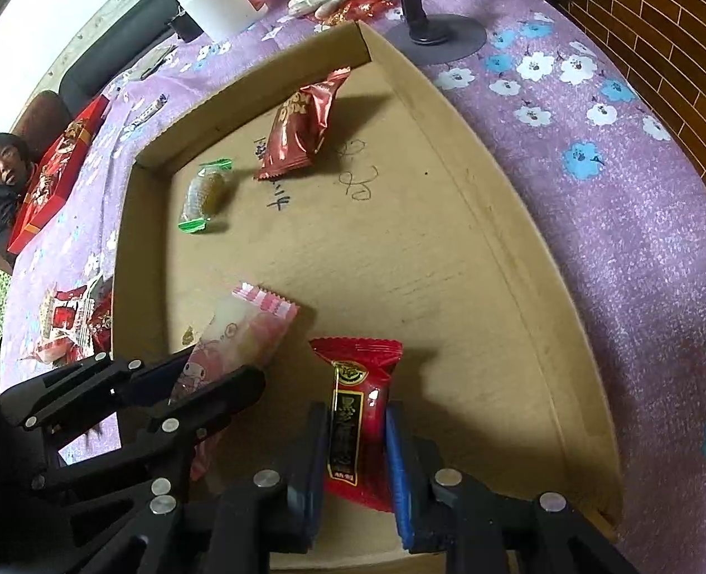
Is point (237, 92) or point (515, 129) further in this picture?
point (237, 92)

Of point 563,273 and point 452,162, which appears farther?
point 452,162

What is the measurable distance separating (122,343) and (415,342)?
0.167 metres

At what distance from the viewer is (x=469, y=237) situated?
5.81 inches

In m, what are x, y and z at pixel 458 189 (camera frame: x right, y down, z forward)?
(0.051, -0.048, 0.157)

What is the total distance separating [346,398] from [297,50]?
8.91 inches

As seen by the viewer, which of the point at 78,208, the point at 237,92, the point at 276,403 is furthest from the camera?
the point at 78,208

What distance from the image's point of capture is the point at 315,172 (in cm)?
19.0

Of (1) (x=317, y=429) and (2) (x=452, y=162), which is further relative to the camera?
(2) (x=452, y=162)

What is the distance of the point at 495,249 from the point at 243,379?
121mm

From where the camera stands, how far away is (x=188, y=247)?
211 millimetres

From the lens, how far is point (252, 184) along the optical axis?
206 millimetres

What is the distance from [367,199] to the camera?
6.77 inches

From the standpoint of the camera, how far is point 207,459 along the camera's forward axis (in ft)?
0.447

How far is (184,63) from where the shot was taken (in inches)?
14.30

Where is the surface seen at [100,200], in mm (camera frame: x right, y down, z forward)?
(-294, -110, 313)

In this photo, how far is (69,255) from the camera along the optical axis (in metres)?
0.314

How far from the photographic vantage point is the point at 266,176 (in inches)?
7.67

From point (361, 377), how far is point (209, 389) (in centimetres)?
6.3

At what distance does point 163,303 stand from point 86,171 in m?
0.387

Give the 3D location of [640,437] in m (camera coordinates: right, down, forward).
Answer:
(0.114, 0.055, 0.089)

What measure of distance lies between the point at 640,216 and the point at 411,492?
15.0cm

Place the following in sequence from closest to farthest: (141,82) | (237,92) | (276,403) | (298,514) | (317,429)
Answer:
(298,514)
(317,429)
(276,403)
(237,92)
(141,82)
